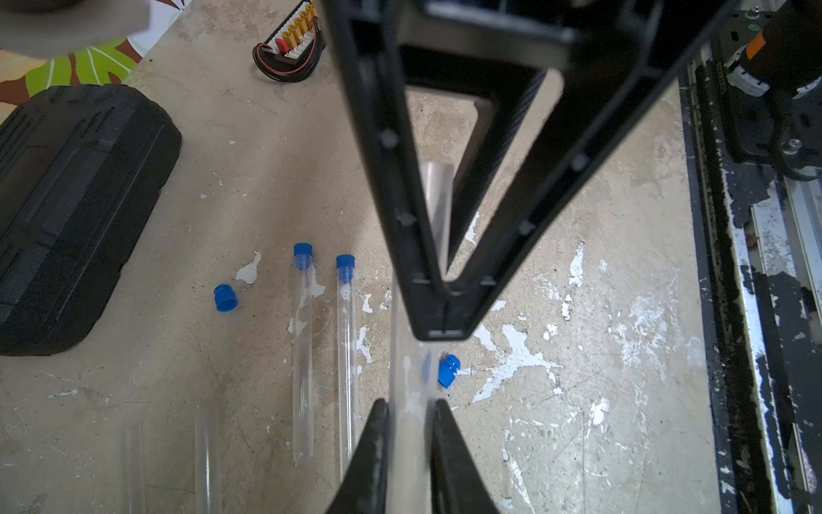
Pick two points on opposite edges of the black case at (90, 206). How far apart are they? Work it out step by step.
True size: about 22.8 cm
Endpoints: (90, 85), (90, 329)
Size in pixels = 329 - 85 = 244 px
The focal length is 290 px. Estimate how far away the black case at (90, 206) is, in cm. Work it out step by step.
Depth = focal length * true size / size in pixels = 290 * 22.8 / 244 = 27.1 cm
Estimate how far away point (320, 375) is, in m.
0.231
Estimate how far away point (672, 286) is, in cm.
23.3
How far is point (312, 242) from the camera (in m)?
0.278
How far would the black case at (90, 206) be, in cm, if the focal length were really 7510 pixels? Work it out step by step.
Depth = focal length * true size / size in pixels = 7510 * 22.8 / 244 = 701.8 cm
